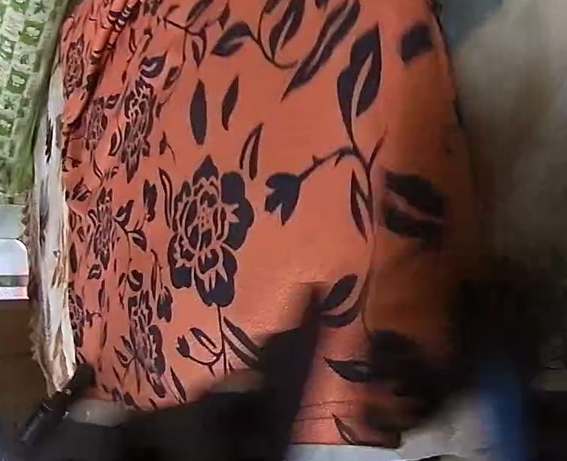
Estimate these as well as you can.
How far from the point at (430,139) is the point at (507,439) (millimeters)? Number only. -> 79
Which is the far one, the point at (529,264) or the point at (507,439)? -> point at (529,264)
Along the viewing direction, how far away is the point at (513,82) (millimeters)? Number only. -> 105
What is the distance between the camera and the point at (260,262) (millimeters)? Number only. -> 175
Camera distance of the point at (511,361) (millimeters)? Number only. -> 86
